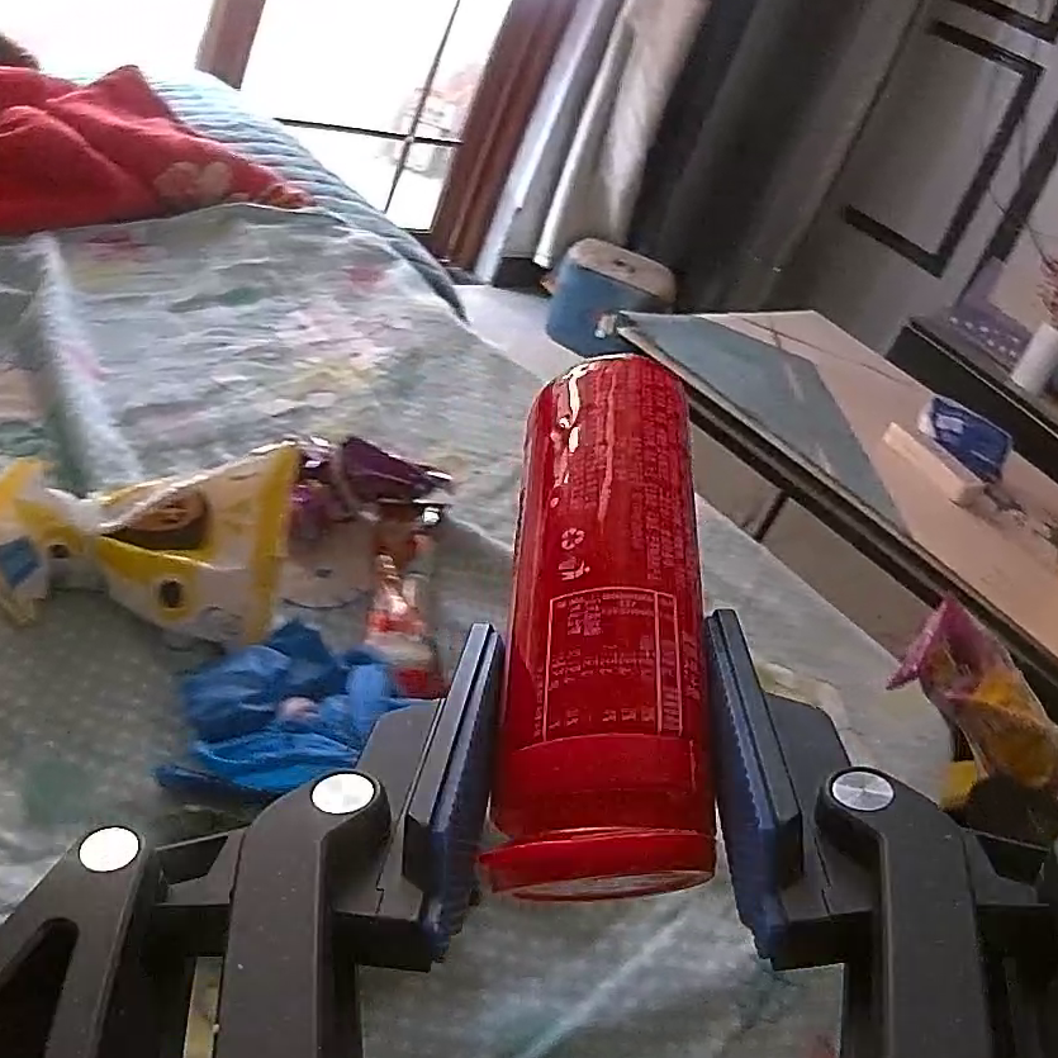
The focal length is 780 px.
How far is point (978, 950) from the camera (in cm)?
5.1
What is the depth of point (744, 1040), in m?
0.178
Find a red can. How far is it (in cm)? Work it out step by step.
Location: (601, 596)
Edges: (510, 617), (705, 640)
Apparent span = √((705 - 510)² + (640 - 617)²) = 196 px
Actual span ≈ 2.9 cm
Depth = focal length · actual span / apparent span = 780 · 2.9 / 196 = 11.5 cm
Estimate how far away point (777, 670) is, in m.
0.334
